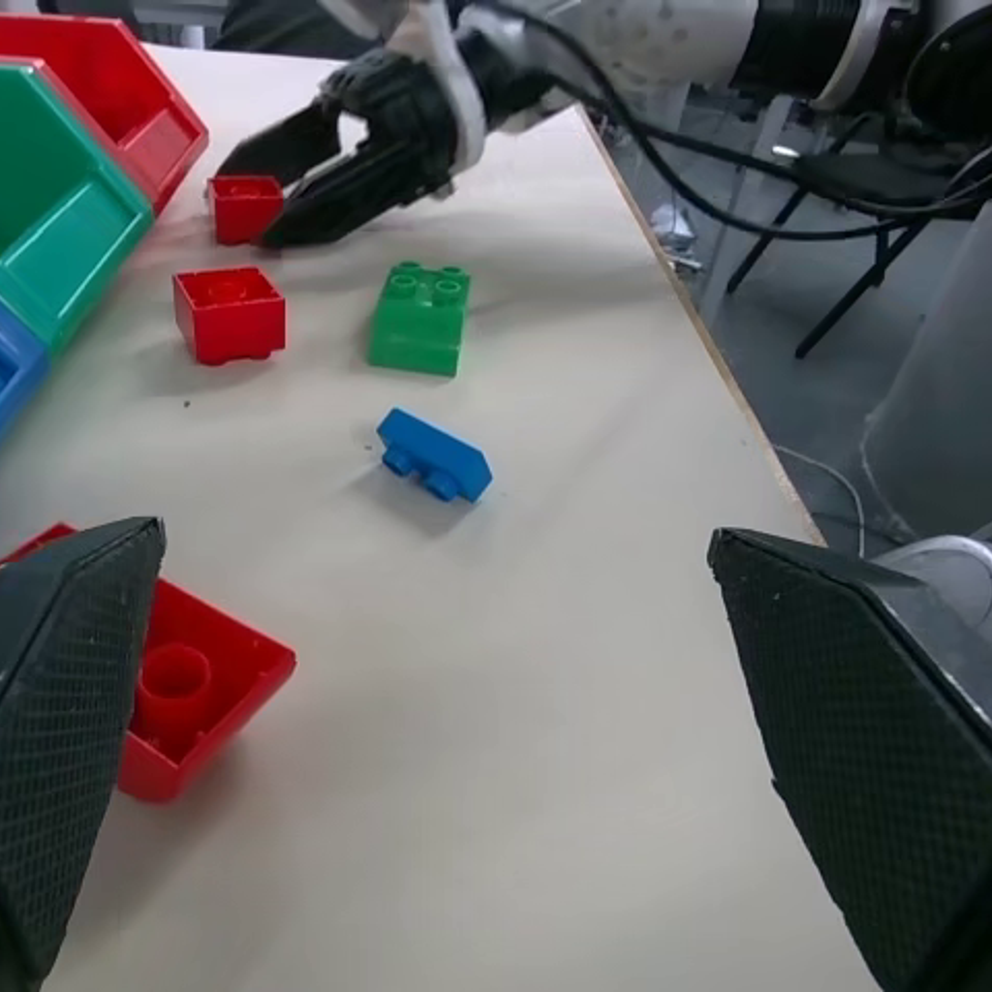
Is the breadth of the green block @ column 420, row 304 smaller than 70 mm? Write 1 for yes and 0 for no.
1
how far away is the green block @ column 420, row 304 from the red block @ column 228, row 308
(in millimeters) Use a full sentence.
Measured point to point, the red block @ column 228, row 308 and the green block @ column 420, row 304 are 65 mm apart.
